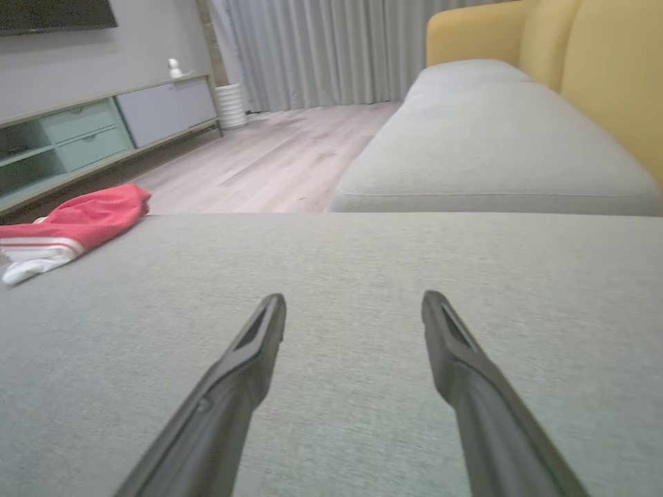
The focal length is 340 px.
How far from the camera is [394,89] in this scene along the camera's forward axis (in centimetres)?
346.4

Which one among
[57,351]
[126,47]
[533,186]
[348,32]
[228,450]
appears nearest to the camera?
[228,450]

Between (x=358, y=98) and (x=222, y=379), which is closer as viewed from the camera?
(x=222, y=379)

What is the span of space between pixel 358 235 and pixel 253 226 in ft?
0.495

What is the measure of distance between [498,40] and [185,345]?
2.786 meters

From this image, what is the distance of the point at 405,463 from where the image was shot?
0.164 metres

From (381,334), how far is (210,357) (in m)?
0.126

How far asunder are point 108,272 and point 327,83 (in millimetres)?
3707

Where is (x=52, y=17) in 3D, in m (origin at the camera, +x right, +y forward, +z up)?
(-1.599, 2.035, 1.327)

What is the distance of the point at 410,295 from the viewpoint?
0.269 meters

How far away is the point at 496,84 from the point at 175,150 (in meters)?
2.469

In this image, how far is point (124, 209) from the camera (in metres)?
0.555

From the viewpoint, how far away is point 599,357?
0.636 ft

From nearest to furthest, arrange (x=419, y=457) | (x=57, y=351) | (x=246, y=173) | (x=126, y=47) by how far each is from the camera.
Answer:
(x=419, y=457) → (x=57, y=351) → (x=246, y=173) → (x=126, y=47)

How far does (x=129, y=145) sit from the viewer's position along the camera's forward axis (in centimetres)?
223.4

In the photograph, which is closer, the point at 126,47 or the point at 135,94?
the point at 135,94

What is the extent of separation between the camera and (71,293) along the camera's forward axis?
1.198ft

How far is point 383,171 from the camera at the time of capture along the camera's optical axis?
0.642 m

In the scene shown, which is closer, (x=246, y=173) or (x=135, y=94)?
(x=246, y=173)

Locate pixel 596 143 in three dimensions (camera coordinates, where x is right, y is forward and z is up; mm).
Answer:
(486, 607, 194)

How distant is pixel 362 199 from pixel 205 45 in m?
3.437

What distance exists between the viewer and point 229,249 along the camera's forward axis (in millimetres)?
393

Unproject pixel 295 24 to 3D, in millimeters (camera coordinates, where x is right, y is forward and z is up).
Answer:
(-345, 3497, 2192)
